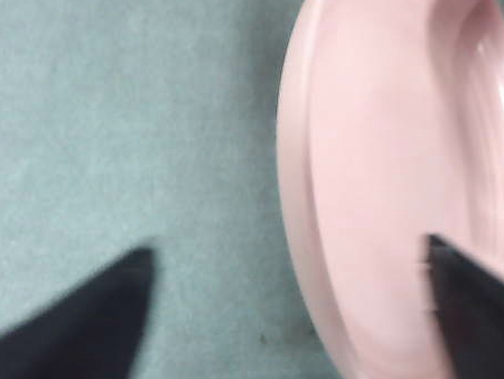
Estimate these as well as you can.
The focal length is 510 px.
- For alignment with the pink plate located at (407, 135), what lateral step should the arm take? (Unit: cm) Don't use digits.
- five centimetres to the right
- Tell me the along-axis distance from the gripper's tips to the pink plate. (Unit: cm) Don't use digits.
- twelve centimetres
